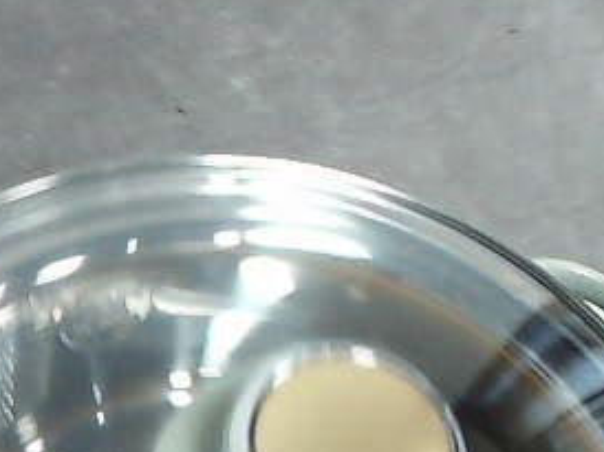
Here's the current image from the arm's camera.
Question: Okay, point x=289, y=415 versus point x=400, y=62: which one's closer to the camera?
Answer: point x=289, y=415

Question: What depth does the camera see point x=514, y=278 at in inches?
Answer: 11.8

Question: Camera distance of point x=230, y=243 in inches?
Answer: 12.0

Question: distance camera point x=444, y=157
Answer in inches.
Answer: 20.3

